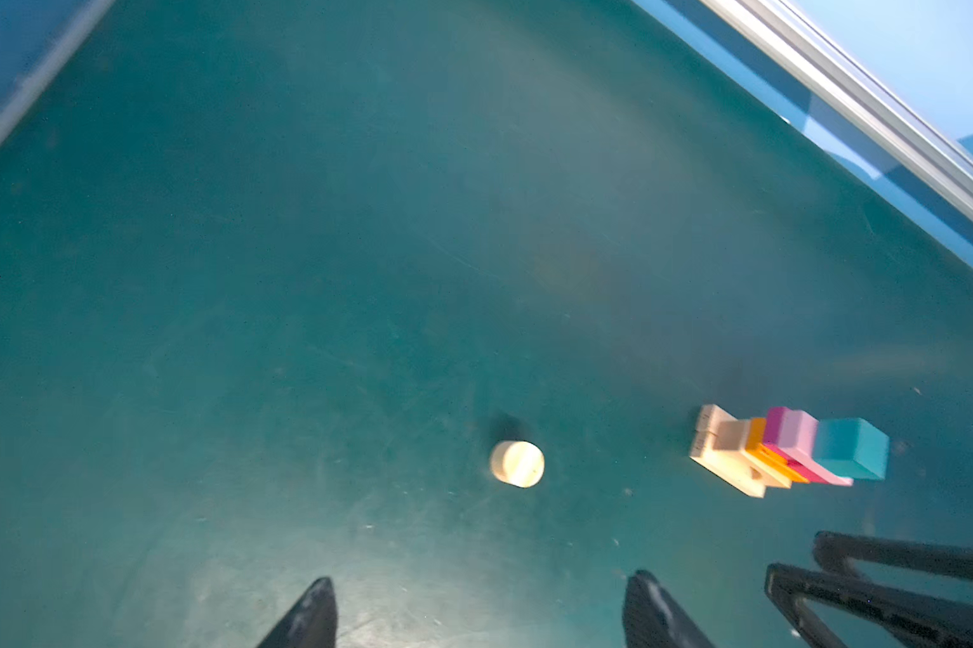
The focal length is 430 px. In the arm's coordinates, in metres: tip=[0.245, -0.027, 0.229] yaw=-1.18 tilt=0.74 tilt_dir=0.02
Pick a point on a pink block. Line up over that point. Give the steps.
Pink block: pixel (791, 427)
Spot straight below the gripper: (376, 493)
Gap right in the image ≈ 0.292 m
Gap up in the image ≈ 0.041 m
Image right, in the arm's axes = (cos(yaw), sin(yaw)) = (cos(-1.18), sin(-1.18)) = (0.381, -0.925)
Image up, in the arm's axes = (-sin(yaw), cos(yaw)) = (0.925, 0.381)
Move = gap right · image right + gap up · image up = 0.292 · (0.381, -0.925) + 0.041 · (0.925, 0.381) = (0.149, -0.254) m
Target = tip + move = (0.245, -0.027) + (0.149, -0.254) = (0.394, -0.281) m
Length of the move = √(0.149² + (-0.254)²) = 0.294 m
Lined up before the move (within 0.02 m)? 0.294 ≥ 0.02, so no
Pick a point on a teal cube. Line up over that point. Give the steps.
Teal cube: pixel (850, 446)
Spot straight below the gripper: (376, 493)
Gap right in the image ≈ 0.301 m
Gap up in the image ≈ 0.029 m
Image right, in the arm's axes = (cos(yaw), sin(yaw)) = (cos(-1.18), sin(-1.18)) = (0.381, -0.925)
Image up, in the arm's axes = (-sin(yaw), cos(yaw)) = (0.925, 0.381)
Move = gap right · image right + gap up · image up = 0.301 · (0.381, -0.925) + 0.029 · (0.925, 0.381) = (0.142, -0.267) m
Target = tip + move = (0.245, -0.027) + (0.142, -0.267) = (0.387, -0.294) m
Length of the move = √(0.142² + (-0.267)²) = 0.302 m
Lined up before the move (within 0.02 m)? 0.302 ≥ 0.02, so no
